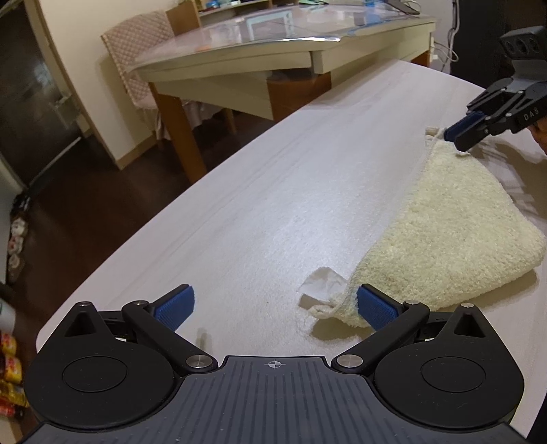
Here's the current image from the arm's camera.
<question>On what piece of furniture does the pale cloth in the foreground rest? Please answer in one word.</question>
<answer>Table</answer>
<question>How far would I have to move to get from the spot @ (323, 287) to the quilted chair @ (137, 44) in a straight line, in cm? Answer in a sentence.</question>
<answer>The estimated distance from the quilted chair @ (137, 44) to the spot @ (323, 287) is 161.6 centimetres.</answer>
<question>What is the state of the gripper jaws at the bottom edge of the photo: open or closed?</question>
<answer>Open</answer>
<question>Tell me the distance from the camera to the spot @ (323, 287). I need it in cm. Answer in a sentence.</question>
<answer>Measured from the camera, the spot @ (323, 287) is 17.1 centimetres away.</answer>
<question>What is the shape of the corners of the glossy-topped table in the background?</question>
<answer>The visible corners of the table are rounded.</answer>
